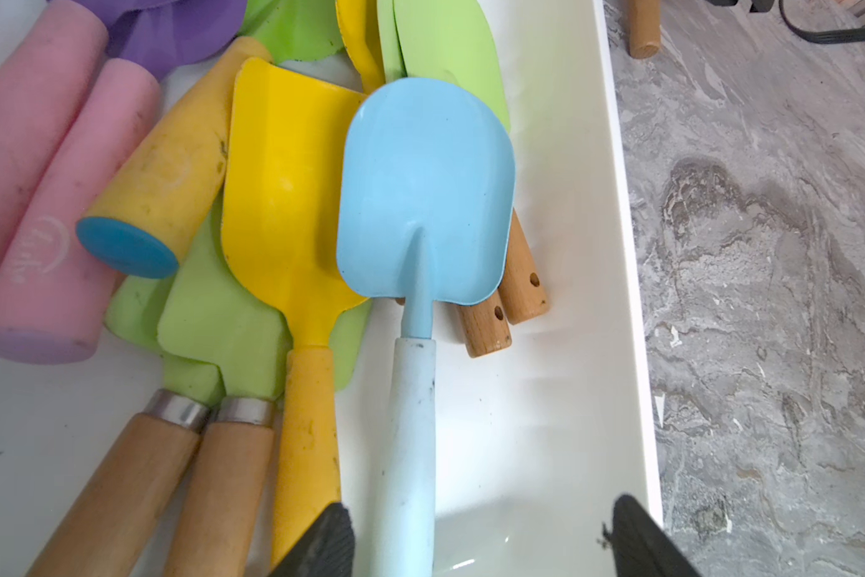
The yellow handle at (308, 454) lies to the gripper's left.
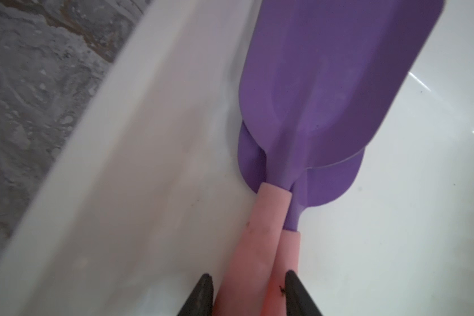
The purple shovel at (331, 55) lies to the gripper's right.
